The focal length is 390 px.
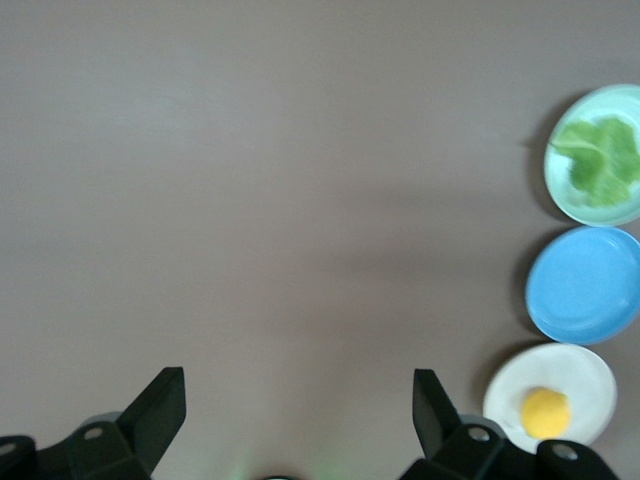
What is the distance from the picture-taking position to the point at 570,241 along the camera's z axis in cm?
60.3

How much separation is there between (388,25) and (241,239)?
0.366 m

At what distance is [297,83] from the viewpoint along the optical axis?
21.15 inches

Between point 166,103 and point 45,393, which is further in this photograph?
point 45,393

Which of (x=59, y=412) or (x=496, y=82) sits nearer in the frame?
(x=496, y=82)

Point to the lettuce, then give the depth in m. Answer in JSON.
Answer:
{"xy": [604, 161], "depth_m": 0.559}

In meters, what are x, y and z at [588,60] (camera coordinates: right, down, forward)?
(0.381, -0.264, 0.552)

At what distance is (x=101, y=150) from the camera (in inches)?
21.42

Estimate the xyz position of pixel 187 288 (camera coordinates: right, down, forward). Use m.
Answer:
(-0.211, 0.069, 0.600)

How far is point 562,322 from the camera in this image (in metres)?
0.638

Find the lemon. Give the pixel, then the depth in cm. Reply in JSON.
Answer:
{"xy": [546, 412], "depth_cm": 64.8}

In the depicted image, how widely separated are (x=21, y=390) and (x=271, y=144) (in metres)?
0.570

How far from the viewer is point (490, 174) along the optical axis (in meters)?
0.583

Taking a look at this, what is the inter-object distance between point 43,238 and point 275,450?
51.1 cm

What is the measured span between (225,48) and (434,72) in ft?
0.955

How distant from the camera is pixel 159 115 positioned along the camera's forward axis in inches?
21.15

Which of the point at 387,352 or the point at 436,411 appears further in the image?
the point at 387,352

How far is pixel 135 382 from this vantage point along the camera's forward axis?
2.081ft

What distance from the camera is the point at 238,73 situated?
530 mm
